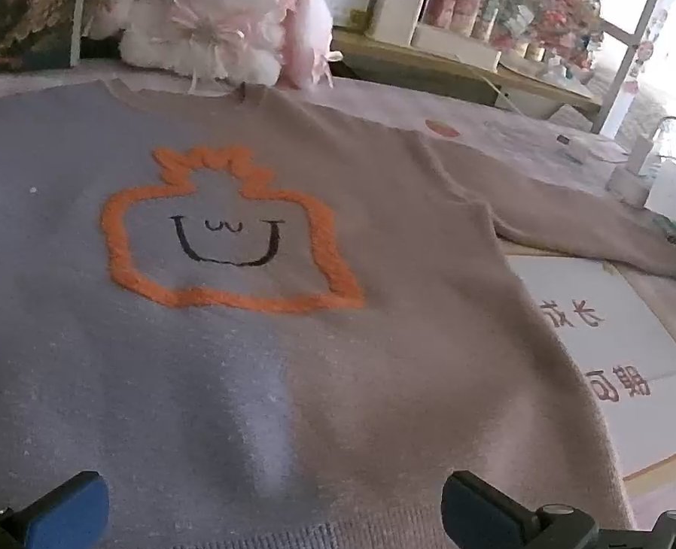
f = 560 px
Q: Find the depth of the sweater @ (216, 310).
A: about 26.0cm
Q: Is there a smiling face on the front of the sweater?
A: Yes, there is.
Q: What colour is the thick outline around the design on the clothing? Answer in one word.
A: Orange
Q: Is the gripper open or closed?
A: The gripper is open, with its two fingers wide apart.
Q: Is the camera closer to the surface at (432, 448) than to the surface at (180, 114)? Reply YES or NO.
A: YES
Q: Which is at less depth: the plush @ (216, 16) or the surface at (666, 56)?
A: the plush @ (216, 16)
